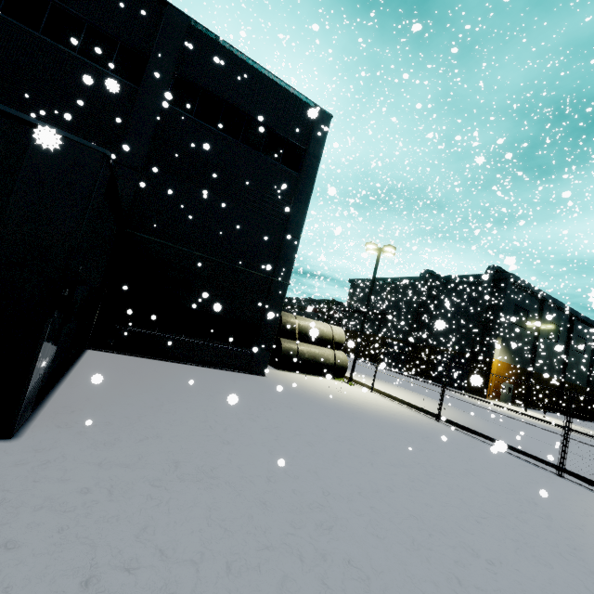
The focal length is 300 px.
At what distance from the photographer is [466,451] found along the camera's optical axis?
10977 millimetres

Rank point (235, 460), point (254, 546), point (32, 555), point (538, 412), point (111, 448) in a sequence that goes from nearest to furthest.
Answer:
point (32, 555), point (254, 546), point (111, 448), point (235, 460), point (538, 412)

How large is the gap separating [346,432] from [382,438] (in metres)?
1.38

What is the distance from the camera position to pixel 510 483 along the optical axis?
877 cm

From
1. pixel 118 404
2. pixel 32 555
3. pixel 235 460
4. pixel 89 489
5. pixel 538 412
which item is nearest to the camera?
pixel 32 555

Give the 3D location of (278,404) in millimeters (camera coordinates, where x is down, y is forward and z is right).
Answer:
(3948, 10938, -667)

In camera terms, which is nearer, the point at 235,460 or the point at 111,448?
the point at 111,448

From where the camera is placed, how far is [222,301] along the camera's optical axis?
14570 millimetres

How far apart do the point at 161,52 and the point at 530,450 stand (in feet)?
78.0

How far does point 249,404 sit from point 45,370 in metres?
5.57

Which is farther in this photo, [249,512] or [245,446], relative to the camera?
[245,446]

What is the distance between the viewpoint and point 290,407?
35.6 ft

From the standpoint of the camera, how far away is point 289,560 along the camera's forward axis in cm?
375

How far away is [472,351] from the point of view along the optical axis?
3688 centimetres

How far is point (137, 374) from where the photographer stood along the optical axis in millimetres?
10164

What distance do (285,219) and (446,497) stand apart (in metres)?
13.4

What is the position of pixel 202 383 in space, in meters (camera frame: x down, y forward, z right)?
(3.24, 11.09, -3.52)

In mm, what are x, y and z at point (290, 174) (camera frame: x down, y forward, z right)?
(-6677, 16125, -328)

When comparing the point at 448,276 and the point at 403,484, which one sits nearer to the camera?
the point at 403,484

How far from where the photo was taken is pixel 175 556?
3.40 m

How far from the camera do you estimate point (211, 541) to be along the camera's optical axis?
373 centimetres

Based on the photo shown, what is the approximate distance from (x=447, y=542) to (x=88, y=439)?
6507 mm

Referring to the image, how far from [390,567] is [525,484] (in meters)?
7.78
